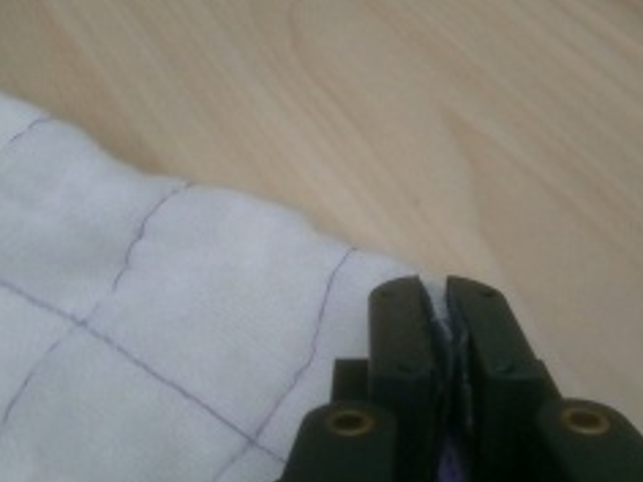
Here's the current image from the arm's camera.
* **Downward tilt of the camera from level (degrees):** 59°
